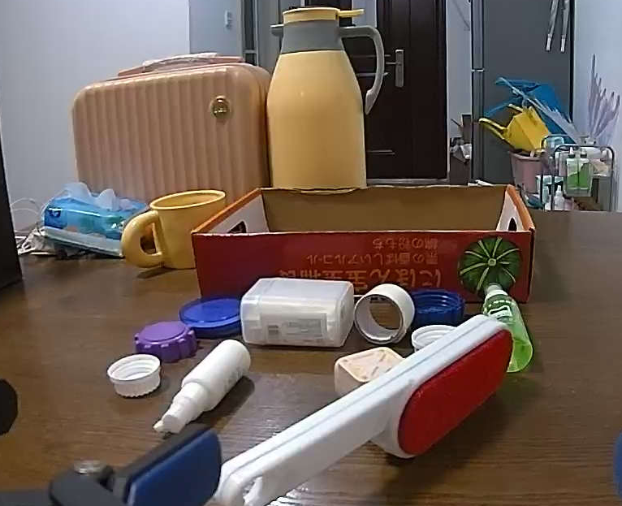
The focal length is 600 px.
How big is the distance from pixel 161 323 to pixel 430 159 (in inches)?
183.92

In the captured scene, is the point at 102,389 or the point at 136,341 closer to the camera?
the point at 102,389

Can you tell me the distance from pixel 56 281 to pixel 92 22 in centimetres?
284.2

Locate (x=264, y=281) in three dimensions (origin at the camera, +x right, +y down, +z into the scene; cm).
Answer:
(-4.1, 2.4, 52.5)

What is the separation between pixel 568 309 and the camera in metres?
0.52

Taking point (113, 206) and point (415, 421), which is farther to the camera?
point (113, 206)

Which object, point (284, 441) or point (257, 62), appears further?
point (257, 62)

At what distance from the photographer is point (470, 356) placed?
1.142 ft

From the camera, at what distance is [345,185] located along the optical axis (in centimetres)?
84.6

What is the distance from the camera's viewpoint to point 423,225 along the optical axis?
76.3 centimetres

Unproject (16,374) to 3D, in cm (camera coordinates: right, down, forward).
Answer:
(-26.3, 10.0, 48.0)

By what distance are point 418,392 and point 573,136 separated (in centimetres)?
253.0

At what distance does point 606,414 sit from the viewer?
1.145ft

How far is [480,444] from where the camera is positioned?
13.33 inches

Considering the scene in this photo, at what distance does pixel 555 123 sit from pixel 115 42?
91.28 inches

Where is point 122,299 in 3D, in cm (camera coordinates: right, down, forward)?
(-20.9, 4.8, 64.3)

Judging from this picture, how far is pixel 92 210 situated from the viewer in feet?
2.59

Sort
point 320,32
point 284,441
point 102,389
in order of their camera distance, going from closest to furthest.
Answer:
point 284,441
point 102,389
point 320,32

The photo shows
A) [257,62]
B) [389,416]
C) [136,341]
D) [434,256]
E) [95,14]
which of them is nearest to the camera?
[389,416]

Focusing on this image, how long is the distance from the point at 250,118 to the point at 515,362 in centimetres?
55.0

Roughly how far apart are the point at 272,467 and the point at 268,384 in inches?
7.27

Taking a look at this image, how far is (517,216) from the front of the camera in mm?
615

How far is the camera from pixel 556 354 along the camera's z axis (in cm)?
43.7
